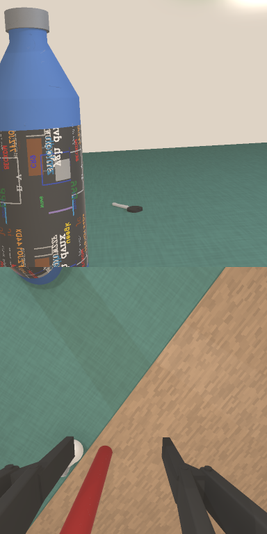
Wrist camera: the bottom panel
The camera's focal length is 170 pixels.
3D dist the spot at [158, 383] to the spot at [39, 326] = 79 centimetres
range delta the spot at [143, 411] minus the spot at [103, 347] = 76 centimetres
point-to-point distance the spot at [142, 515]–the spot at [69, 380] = 119 centimetres
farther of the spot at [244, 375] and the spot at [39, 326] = The spot at [244, 375]
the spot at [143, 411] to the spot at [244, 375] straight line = 62 centimetres
